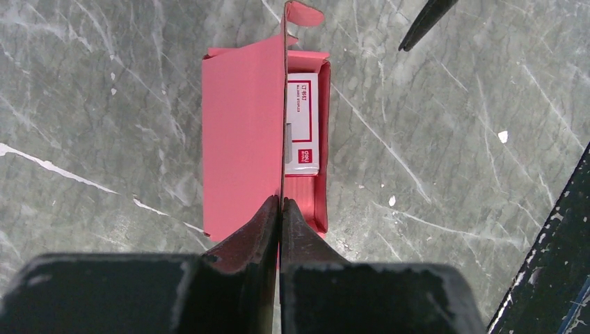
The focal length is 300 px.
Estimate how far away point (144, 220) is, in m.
0.228
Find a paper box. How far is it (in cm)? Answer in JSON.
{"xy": [244, 71], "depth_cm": 15.8}
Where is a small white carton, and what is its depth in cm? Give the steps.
Pixel: (302, 146)
Edges: (301, 73), (301, 175)
Size in the image = 175 - 73 = 102 px
Real size ≈ 6.9 cm
Depth = focal length · real size / size in the image = 300 · 6.9 / 102 = 20.3 cm
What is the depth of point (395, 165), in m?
0.240
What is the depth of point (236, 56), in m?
0.161
